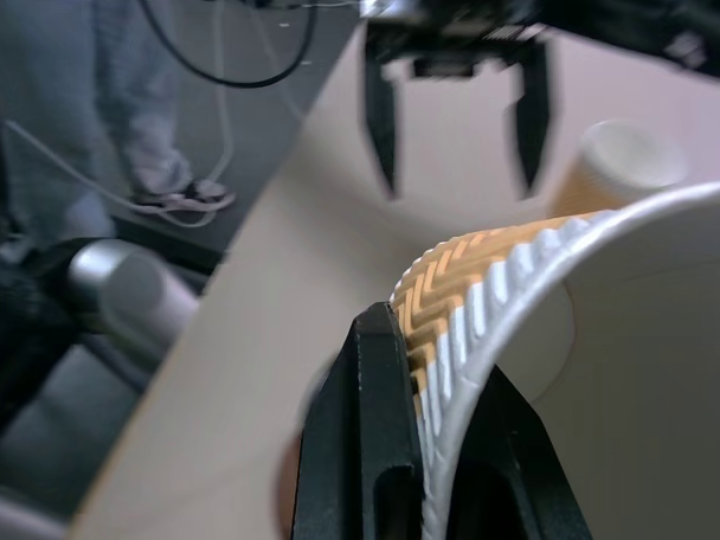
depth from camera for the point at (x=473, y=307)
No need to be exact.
It's about 65 mm away.
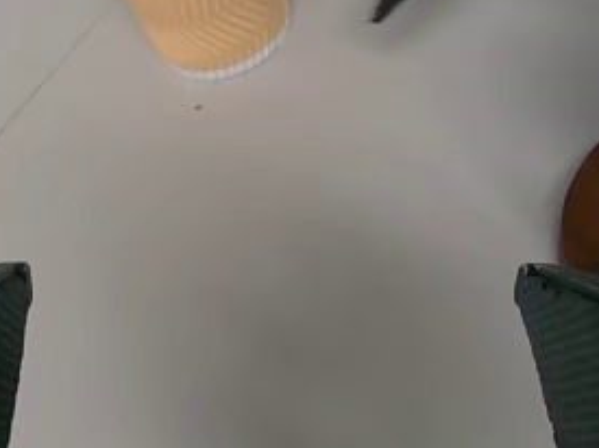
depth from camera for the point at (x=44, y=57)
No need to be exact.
It's about 367 mm away.
